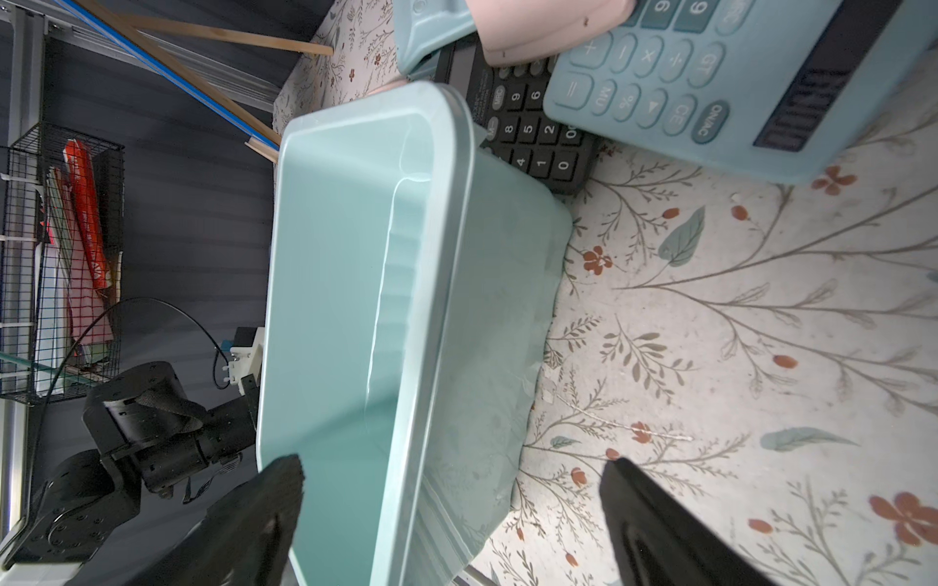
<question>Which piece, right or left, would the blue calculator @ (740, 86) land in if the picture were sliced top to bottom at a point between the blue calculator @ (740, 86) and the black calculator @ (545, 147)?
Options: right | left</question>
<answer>right</answer>
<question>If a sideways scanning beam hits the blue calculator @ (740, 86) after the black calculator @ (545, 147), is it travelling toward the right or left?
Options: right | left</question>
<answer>right</answer>
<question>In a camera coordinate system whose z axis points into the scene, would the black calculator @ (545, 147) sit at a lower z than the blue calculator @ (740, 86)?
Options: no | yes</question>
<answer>no</answer>
